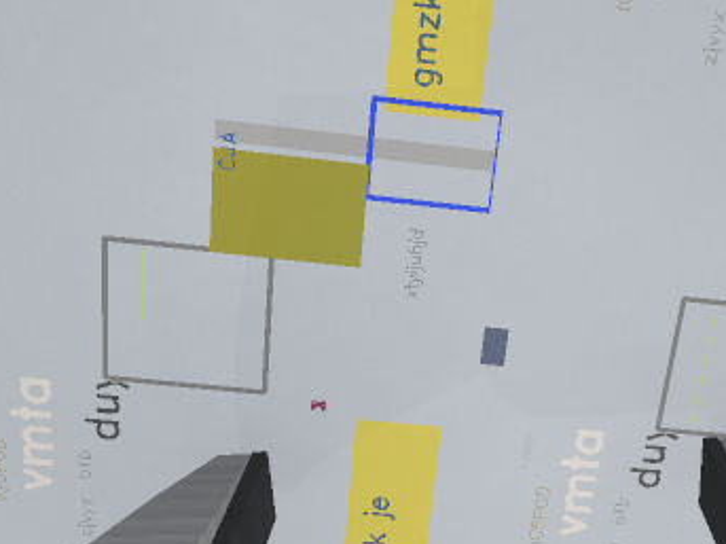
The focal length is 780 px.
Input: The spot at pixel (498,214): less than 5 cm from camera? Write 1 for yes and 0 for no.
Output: 0
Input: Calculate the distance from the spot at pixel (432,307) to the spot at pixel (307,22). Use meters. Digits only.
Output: 0.042
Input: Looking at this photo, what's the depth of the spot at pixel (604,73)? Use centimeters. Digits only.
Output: 9.7
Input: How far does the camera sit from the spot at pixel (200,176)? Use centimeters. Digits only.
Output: 10.7
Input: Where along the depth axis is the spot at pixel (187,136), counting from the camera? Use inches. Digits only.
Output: 4.2
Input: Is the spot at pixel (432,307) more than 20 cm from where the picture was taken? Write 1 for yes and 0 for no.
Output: 0
